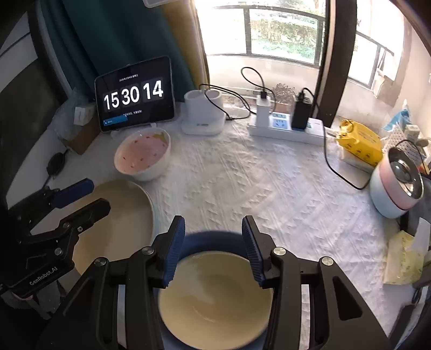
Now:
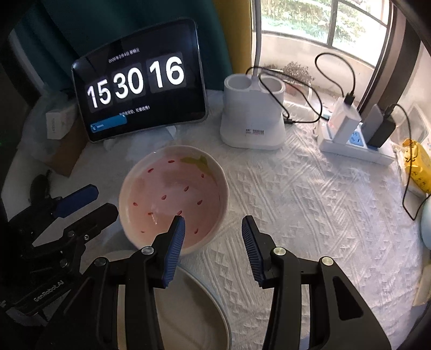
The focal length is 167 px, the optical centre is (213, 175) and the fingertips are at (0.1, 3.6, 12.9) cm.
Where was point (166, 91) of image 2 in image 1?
[152, 101]
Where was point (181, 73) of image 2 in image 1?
[161, 91]
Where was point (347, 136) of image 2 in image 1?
[266, 120]
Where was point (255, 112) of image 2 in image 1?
[202, 112]
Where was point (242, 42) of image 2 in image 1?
[197, 68]
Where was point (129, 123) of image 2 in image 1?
[128, 121]
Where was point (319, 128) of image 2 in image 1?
[250, 120]
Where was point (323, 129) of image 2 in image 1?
[252, 119]
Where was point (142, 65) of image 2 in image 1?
[139, 84]
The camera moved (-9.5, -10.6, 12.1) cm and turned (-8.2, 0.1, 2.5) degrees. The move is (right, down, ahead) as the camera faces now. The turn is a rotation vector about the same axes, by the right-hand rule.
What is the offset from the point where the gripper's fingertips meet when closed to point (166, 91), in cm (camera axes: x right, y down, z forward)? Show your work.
Same point in image 1: (152, 101)
Lens distortion: too large to triangulate
Depth by eye ≈ 22.9 cm
Right of the camera ≈ -7.2 cm
Down from the camera ≈ -13.3 cm
From the fingertips = (right, down, depth) - fingertips = (-7.2, -13.3, 22.9) - (0.1, 3.6, 12.9) = (-7.3, -16.9, 10.0) cm
Between the fingers? no
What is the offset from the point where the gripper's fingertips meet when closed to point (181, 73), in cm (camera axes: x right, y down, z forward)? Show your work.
Same point in image 1: (161, 91)
Lens distortion: too large to triangulate
Depth by eye ≈ 21.4 cm
Right of the camera ≈ -4.8 cm
Down from the camera ≈ -15.4 cm
From the fingertips = (right, down, depth) - fingertips = (-4.8, -15.4, 21.4) - (0.1, 3.6, 12.9) = (-4.9, -19.0, 8.5) cm
Between the fingers? no
